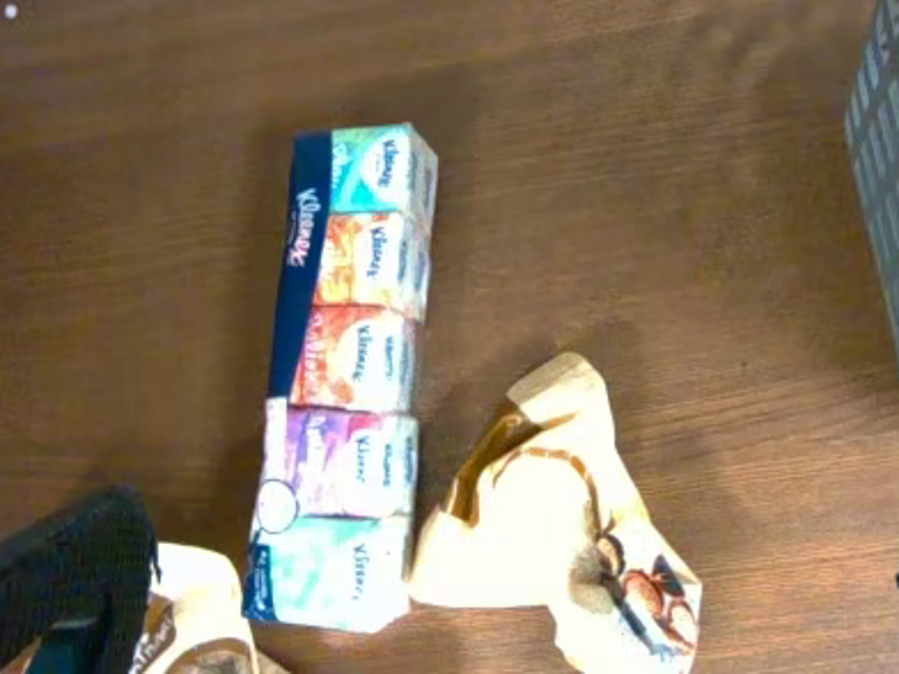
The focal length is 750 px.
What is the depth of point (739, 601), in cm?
39.6
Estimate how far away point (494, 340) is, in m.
0.449
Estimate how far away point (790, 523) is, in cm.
40.2
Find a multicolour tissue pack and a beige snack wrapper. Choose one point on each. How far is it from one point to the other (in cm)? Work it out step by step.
Multicolour tissue pack: at (335, 487), depth ≈ 37.6 cm
Beige snack wrapper: at (540, 537), depth ≈ 38.0 cm
Difference across the image ≈ 10.7 cm
Depth difference = 38.0 - 37.6 = 0.4 cm
Distance = √(difference across the image² + depth difference²) = √(10.7² + 0.4²) = 10.7 cm
